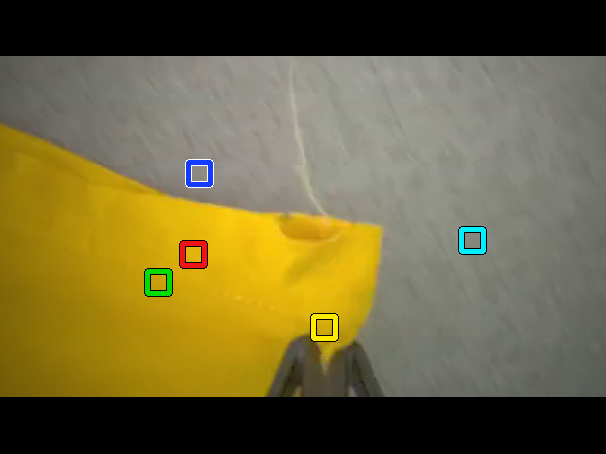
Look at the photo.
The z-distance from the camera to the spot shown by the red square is 4.9 inches.
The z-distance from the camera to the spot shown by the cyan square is 5.6 inches.
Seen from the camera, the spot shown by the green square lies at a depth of 4.9 inches.
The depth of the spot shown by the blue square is 5.3 inches.
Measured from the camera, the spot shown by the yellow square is 4.7 inches away.
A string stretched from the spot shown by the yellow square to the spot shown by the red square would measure 1.3 inches.
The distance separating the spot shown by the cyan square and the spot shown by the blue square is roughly 2.8 inches.
